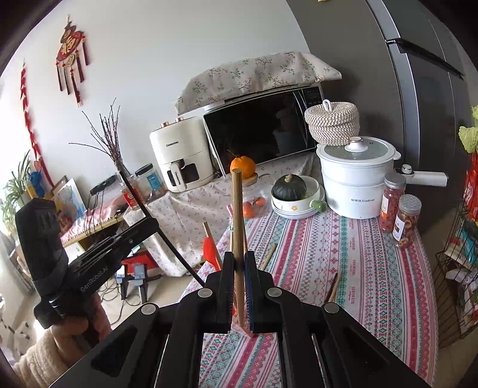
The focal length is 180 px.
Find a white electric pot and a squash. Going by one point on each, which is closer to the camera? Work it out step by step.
White electric pot: pixel (354, 170), depth ≈ 35.9 cm
Squash: pixel (289, 187), depth ≈ 51.3 cm
Compare the depths: 35.9 < 51.3
Closer: white electric pot
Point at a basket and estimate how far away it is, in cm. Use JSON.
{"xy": [332, 123], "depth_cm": 39.4}
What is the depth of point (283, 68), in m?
0.48
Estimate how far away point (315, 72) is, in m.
0.48
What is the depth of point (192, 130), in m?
0.67
